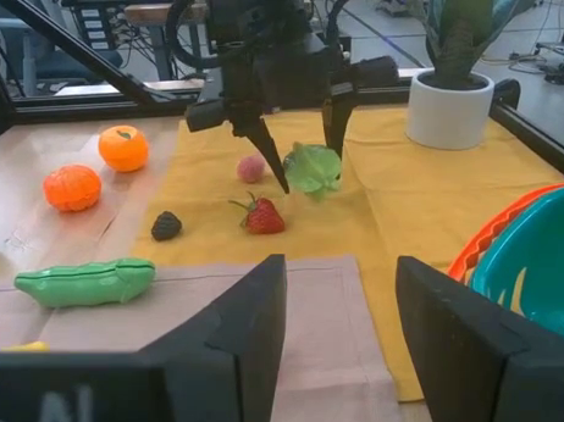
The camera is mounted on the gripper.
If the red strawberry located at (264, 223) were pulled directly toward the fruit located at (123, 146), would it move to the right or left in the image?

left

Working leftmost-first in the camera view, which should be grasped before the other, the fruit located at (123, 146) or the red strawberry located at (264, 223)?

the fruit

